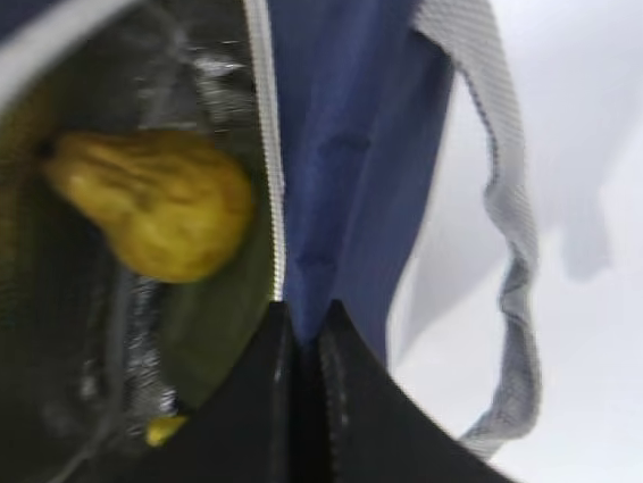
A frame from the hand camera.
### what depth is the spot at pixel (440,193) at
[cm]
30.4 centimetres.

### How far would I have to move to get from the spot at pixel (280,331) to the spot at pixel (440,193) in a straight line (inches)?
8.6 inches.

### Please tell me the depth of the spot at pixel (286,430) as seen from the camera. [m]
0.079 metres.

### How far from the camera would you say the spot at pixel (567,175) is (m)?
0.272 metres.

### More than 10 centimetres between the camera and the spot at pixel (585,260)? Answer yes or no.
Yes.

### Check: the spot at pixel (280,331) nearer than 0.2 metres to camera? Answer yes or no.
Yes.

